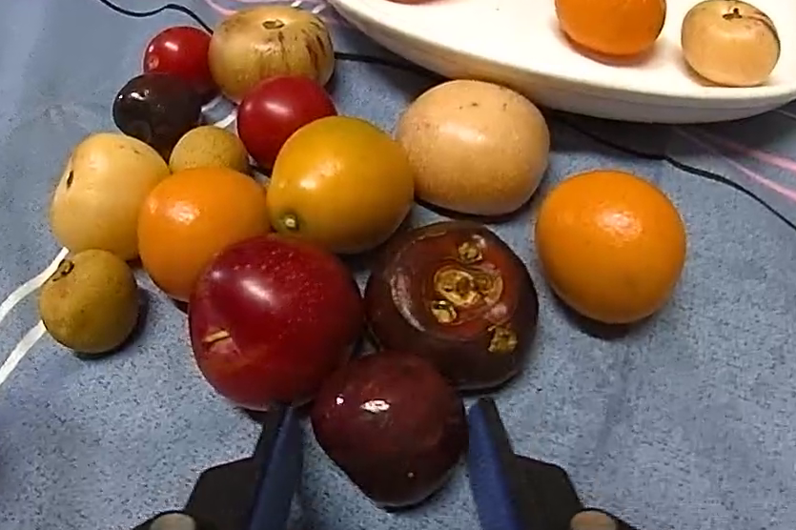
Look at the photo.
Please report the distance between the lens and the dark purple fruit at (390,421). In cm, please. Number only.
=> 10.9
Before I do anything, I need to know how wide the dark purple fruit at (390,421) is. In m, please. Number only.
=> 0.031
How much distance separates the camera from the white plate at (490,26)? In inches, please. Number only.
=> 8.9
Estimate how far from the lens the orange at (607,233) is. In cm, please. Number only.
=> 12.8
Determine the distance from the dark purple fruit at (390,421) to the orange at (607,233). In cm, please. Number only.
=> 6.5
